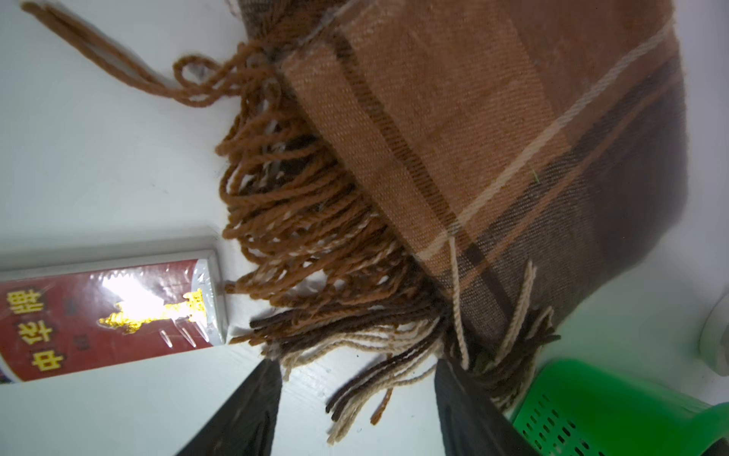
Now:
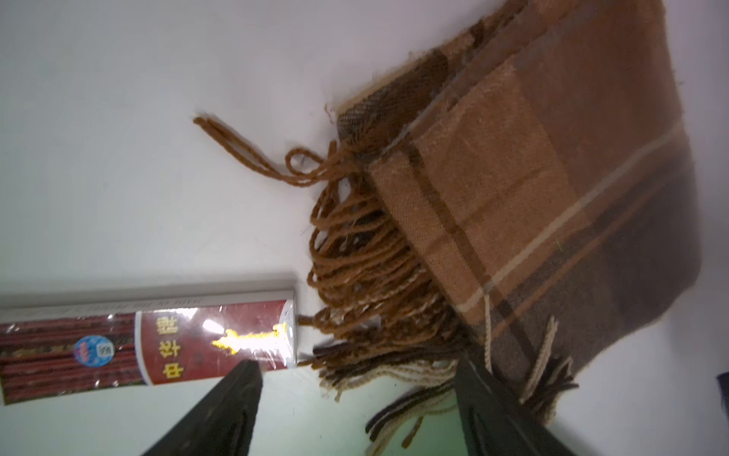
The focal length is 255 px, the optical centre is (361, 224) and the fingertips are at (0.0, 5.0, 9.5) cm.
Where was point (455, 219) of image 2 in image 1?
[406, 141]
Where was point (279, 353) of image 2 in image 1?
[197, 328]
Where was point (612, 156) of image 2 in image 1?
[594, 63]
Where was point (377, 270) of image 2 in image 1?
[314, 214]
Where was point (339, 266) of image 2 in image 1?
[257, 206]
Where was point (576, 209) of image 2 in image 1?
[554, 131]
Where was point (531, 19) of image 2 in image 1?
out of view
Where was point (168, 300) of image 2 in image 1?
[28, 270]
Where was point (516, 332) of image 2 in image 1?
[489, 282]
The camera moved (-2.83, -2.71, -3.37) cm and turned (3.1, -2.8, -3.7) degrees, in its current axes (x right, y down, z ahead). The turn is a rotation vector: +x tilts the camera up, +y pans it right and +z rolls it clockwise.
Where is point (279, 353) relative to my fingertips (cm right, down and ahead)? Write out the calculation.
In image 1: (197, 328)
Lens distortion: small
With the camera's turn undone = (197, 328) rotated by (-3.1, 2.8, 3.7) degrees = (204, 331)
Shift in x = 204 − 279 = -75 px
Pixels from centre = 204 − 361 = -157 px
Depth = (focal length × move right − pixels from centre × move ahead) ÷ shift = (255 × (-2.83) − (-157) × (-3.37)) ÷ (-75) = (-721.65 − 529.09) ÷ (-75) = -1250.74 ÷ (-75) = 16.7 cm
Right of the camera ≈ -5.4 cm
Down from the camera ≈ 7.9 cm
From the fingertips = (right, down, depth) − fingertips = (-5.4, 7.9, 16.7) − (0.0, 5.0, 9.5) = (-5.4, 2.9, 7.2) cm
Between the fingers? no
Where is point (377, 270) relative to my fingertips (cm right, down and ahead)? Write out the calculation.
In image 1: (314, 214)
Lens distortion: small
With the camera's turn undone = (314, 214) rotated by (-3.1, 2.8, 3.7) degrees = (327, 225)
Shift in x = 327 − 377 = -50 px
Pixels from centre = 327 − 361 = -34 px
Depth = (focal length × move right − pixels from centre × move ahead) ÷ shift = (255 × (-2.83) − (-34) × (-3.37)) ÷ (-50) = (-721.65 − 114.58) ÷ (-50) = -836.23 ÷ (-50) = 16.7 cm
Right of the camera ≈ 1.1 cm
Down from the camera ≈ 2.8 cm
From the fingertips = (right, down, depth) − fingertips = (1.1, 2.8, 16.7) − (0.0, 5.0, 9.5) = (1.1, -2.2, 7.2) cm
Between the fingers? no
